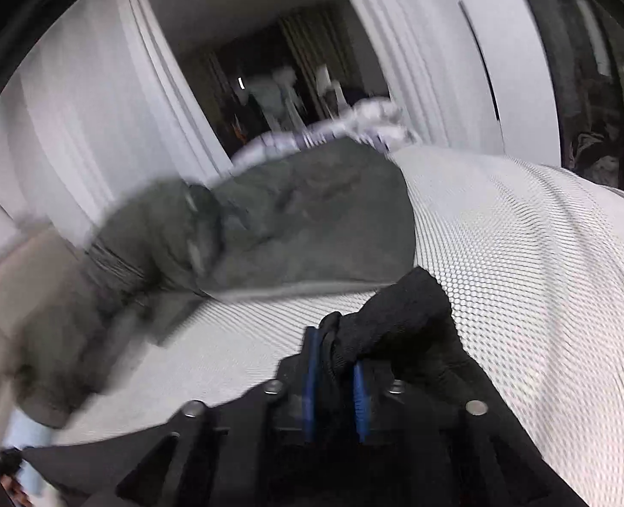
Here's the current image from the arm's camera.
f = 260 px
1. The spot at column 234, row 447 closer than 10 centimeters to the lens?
yes
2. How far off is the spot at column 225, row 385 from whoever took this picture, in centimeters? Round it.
The depth is 39 centimeters.
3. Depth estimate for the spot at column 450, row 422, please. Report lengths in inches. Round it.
2 inches, roughly.
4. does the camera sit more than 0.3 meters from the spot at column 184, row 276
yes
